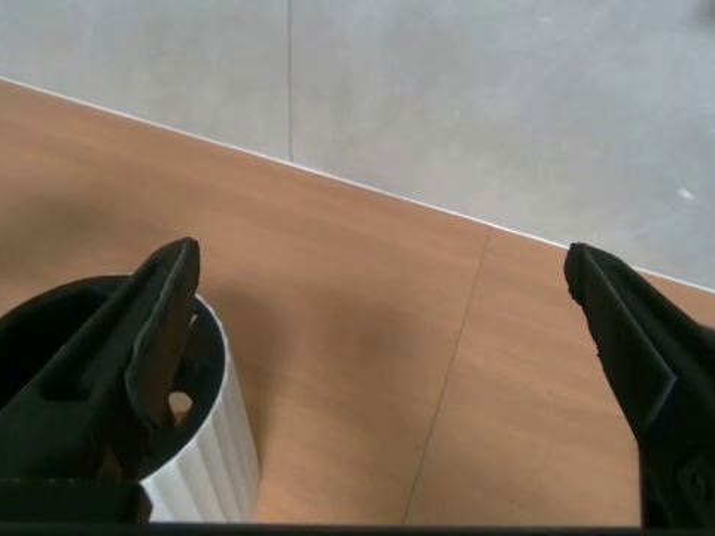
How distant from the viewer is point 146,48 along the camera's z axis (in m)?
0.700

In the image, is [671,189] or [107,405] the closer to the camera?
[107,405]

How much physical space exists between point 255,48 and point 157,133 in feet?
0.846

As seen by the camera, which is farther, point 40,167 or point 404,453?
point 40,167

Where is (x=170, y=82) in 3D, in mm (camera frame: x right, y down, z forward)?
(-283, -281, 727)

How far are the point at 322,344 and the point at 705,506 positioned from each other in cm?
45.5

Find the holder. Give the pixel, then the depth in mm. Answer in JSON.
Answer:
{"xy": [198, 445], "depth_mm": 238}

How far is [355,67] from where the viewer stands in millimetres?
607

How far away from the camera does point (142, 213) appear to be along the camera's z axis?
0.649 m

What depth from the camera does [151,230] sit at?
24.64 inches

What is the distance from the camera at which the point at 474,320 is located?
55.6cm

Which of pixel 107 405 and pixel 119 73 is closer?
pixel 107 405

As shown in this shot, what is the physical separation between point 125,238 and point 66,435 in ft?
1.988

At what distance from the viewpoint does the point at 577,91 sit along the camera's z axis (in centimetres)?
53.1

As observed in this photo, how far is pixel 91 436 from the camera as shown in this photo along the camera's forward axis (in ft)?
0.219

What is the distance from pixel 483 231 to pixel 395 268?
0.148m

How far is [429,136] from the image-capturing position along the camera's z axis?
24.86 inches

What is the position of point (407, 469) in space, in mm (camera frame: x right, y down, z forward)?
(44, 178, 429)
